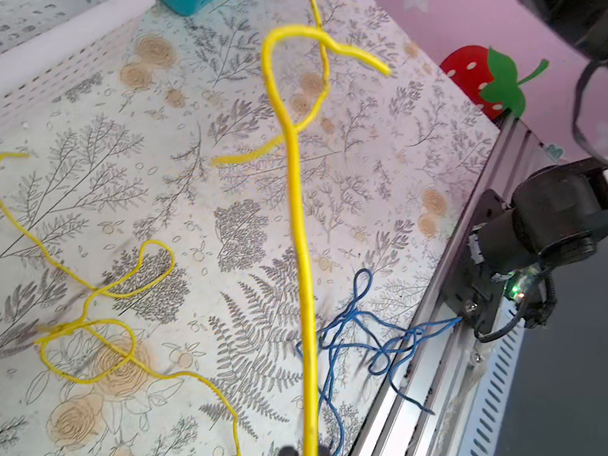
[INFO] nearest pick (the surface at column 287, row 57, the surface at column 339, row 23): The surface at column 287, row 57
